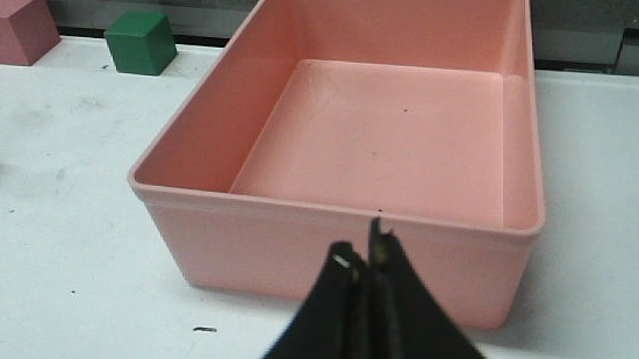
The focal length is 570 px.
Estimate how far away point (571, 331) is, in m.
0.36
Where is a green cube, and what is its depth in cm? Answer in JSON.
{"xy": [141, 41], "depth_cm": 59.3}
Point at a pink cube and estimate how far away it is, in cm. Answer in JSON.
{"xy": [22, 30], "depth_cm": 62.8}
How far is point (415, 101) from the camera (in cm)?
56.0
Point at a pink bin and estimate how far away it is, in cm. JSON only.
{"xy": [365, 97], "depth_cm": 56.8}
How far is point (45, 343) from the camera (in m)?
0.37
